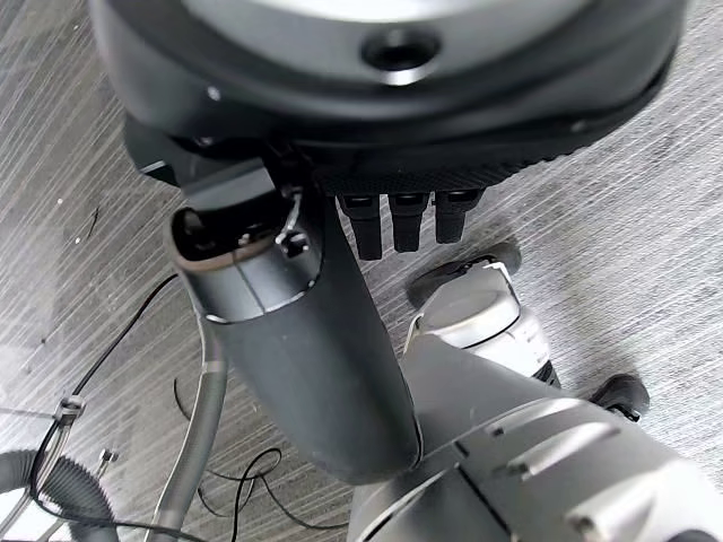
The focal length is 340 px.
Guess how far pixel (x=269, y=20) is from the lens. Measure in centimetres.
3.9 centimetres
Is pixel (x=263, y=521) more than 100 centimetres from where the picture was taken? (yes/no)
no
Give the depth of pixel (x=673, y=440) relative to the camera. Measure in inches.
21.0 inches
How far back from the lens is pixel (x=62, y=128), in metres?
0.751 metres
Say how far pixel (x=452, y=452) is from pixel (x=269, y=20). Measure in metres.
0.125 metres
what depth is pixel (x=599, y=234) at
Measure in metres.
0.514 metres
